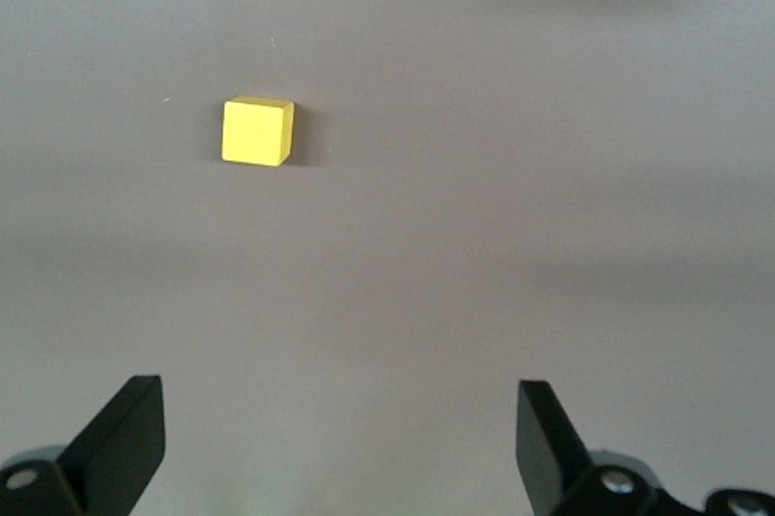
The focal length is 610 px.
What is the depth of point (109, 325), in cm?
60.3
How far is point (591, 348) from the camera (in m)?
0.579
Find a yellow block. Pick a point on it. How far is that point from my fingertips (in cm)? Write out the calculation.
Where the fingertips would meet: at (346, 395), depth ≈ 16.4 cm
Yellow block: at (254, 122), depth ≈ 49.4 cm
Forward = object depth − fingertip depth = 49.4 − 16.4 = 33.0 cm
Right of the fingertips ≈ -9.6 cm
Down from the fingertips ≈ -10.3 cm
Distance = √(forward² + right² + down²) = √(33.0² + (-9.6)² + (-10.3)²) = 35.9 cm
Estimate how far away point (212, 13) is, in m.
0.524
